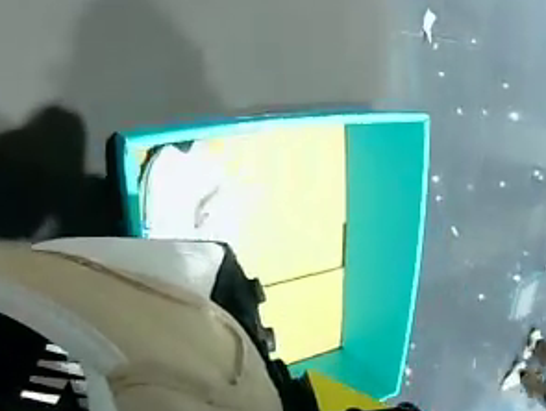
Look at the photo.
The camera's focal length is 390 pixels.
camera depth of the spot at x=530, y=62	67.4 centimeters
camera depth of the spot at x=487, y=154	66.1 centimeters
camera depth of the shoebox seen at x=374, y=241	48.6 centimeters
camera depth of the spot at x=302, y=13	44.6 centimeters
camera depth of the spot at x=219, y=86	42.5 centimeters
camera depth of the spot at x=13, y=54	31.9 centimeters
